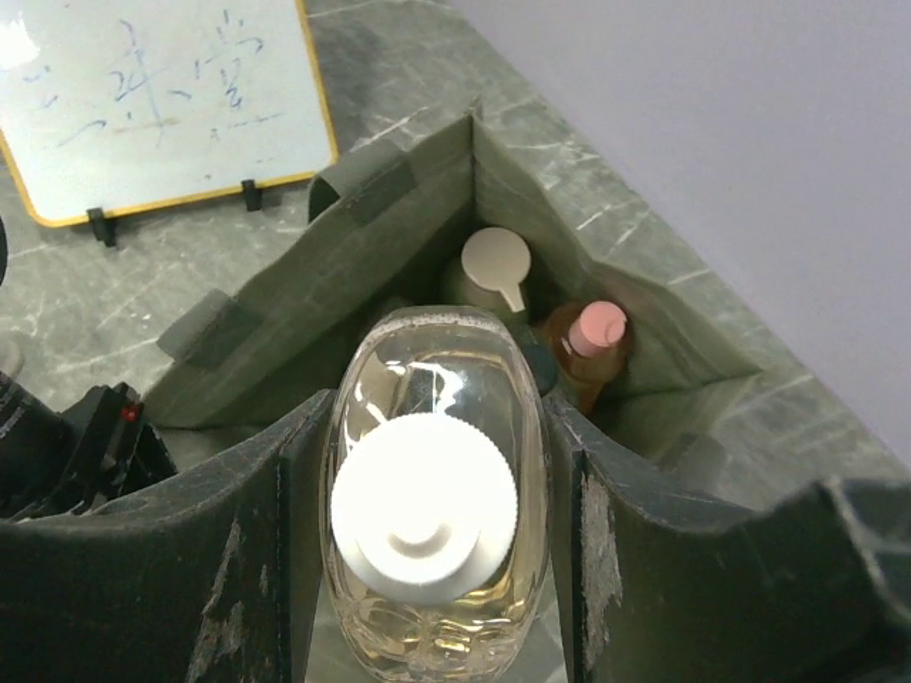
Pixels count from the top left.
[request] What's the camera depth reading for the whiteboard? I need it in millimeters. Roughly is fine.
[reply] 529
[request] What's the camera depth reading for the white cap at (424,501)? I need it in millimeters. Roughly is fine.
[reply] 98
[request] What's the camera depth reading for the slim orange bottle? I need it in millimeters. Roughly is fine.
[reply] 359
